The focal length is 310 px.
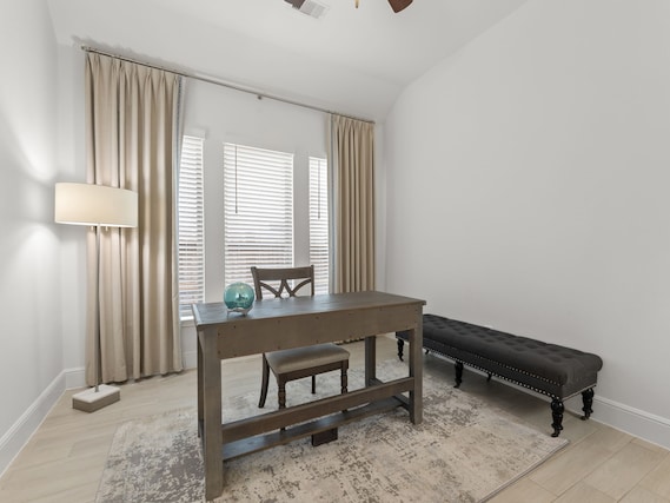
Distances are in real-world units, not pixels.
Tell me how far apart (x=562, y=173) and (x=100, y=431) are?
3.73 metres

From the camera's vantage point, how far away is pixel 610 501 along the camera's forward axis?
141cm

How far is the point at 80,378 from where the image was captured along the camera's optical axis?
9.07 feet

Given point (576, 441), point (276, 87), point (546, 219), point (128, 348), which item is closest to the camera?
point (576, 441)

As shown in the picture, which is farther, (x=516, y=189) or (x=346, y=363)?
(x=516, y=189)

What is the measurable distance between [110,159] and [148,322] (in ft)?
4.80

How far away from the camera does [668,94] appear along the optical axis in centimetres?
180

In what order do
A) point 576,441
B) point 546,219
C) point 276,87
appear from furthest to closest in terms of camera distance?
point 276,87
point 546,219
point 576,441

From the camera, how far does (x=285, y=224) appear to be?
12.2ft

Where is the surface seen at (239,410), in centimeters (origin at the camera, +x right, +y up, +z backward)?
(-70, -117, -232)

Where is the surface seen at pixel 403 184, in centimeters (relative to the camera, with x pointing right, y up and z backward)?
(90, 88, -401)

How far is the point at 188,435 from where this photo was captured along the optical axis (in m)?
2.02

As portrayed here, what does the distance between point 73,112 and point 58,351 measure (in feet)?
6.58

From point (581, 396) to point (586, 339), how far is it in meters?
0.41

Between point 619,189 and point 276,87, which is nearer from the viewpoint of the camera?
point 619,189

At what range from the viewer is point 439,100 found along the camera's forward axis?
135 inches

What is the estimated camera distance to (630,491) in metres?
1.46

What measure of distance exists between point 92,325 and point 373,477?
257 centimetres

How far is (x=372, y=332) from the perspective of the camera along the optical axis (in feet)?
6.43

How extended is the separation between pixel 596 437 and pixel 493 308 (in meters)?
1.15

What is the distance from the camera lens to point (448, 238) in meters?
3.36

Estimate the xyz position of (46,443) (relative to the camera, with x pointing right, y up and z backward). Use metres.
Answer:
(-1.74, -1.16, -1.97)

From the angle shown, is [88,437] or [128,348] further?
[128,348]
